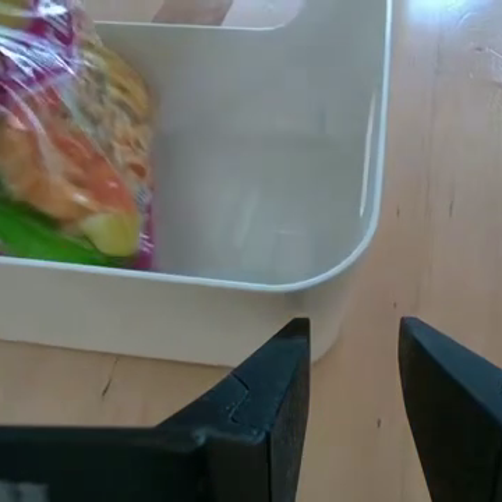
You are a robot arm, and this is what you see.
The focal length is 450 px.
Q: Compute the left/right, up/down and forward/back components of the move to the white tray at (x=265, y=209), in the hand frame. Report lengths in mm. Leave out the unit. Use signs: + is left and up and forward.
A: 31, 4, 108
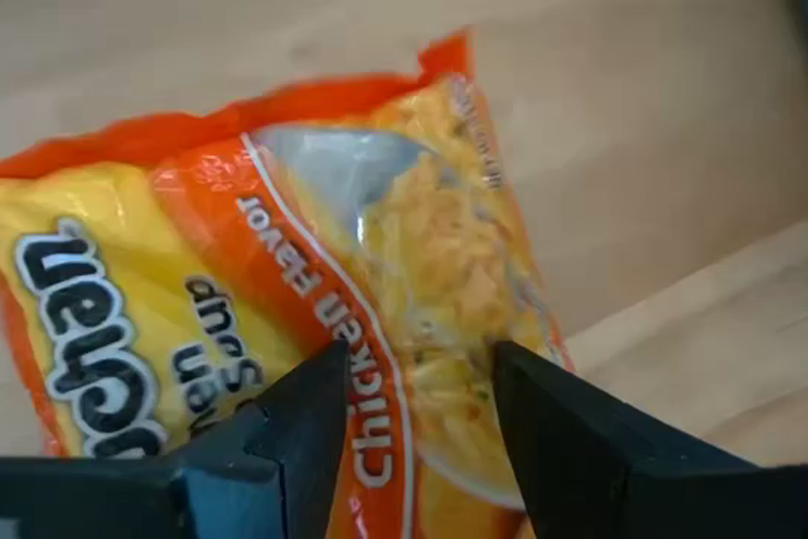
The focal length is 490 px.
Q: Compute the left/right, up/down and forward/back components of the move to the orange-yellow Maruchan noodle packet at (x=267, y=285), in the hand frame. Report lengths in mm. Leave out the unit. Use signs: + is left and up and forward.
A: 33, 18, 1
